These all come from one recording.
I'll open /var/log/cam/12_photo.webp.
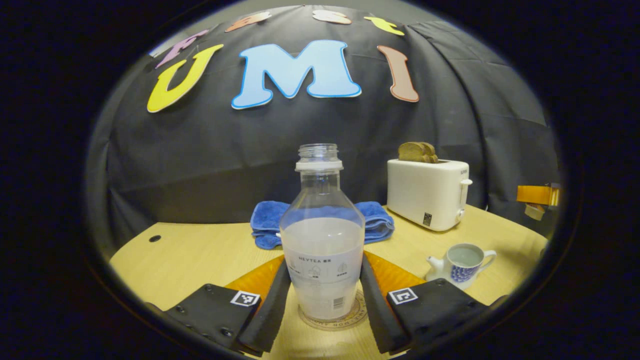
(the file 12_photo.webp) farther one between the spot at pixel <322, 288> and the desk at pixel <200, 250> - the desk at pixel <200, 250>
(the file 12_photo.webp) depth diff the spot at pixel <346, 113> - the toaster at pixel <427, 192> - 11.4 cm
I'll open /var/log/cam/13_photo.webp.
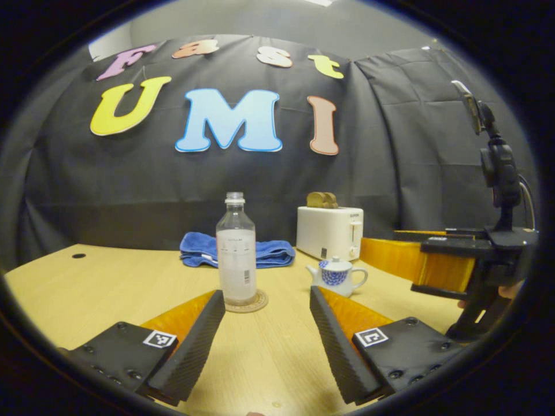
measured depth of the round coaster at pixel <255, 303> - 27.8 cm
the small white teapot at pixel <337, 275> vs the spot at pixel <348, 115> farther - the spot at pixel <348, 115>
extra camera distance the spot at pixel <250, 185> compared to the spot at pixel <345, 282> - 32.8 cm
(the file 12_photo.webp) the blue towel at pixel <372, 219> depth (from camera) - 31.8 cm
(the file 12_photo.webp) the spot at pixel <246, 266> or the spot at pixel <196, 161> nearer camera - the spot at pixel <246, 266>
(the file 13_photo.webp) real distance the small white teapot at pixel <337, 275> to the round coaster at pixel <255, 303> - 14.8 cm
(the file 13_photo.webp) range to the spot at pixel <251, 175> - 60.5 cm
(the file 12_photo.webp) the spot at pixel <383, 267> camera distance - 10.0 cm
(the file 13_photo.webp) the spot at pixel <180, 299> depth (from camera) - 26.7 cm
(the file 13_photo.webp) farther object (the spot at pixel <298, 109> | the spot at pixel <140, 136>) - the spot at pixel <298, 109>
